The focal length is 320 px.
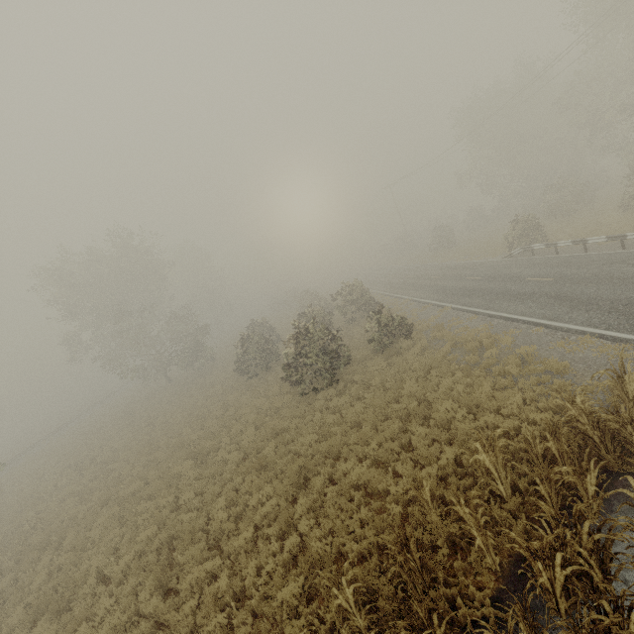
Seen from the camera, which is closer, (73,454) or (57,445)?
(73,454)

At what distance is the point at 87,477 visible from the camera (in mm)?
19094

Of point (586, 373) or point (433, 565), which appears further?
point (586, 373)

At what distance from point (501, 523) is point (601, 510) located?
1700mm

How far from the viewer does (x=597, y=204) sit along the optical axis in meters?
26.8

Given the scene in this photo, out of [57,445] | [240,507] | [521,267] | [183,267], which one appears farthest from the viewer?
[183,267]

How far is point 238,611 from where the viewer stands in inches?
276

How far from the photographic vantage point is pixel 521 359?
37.6ft

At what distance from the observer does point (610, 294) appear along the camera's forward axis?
12.3 meters

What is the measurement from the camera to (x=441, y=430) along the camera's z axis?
33.1 ft

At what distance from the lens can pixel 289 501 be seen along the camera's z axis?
33.2 feet

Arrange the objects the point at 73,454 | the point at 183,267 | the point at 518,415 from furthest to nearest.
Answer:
the point at 183,267 → the point at 73,454 → the point at 518,415

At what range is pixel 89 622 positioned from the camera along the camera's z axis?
8305 millimetres

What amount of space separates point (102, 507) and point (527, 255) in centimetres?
3034

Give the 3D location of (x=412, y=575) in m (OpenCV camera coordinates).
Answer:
(1.78, 4.79, 5.89)

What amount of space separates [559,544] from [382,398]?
823 cm

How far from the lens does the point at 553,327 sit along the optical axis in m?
12.3

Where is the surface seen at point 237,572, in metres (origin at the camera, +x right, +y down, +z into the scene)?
(-2.06, 6.59, 8.20)

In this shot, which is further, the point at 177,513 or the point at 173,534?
the point at 177,513

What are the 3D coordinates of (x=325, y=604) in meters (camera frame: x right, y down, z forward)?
(0.18, 5.98, 6.59)

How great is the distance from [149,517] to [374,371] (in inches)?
438

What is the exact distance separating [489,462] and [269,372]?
18644mm
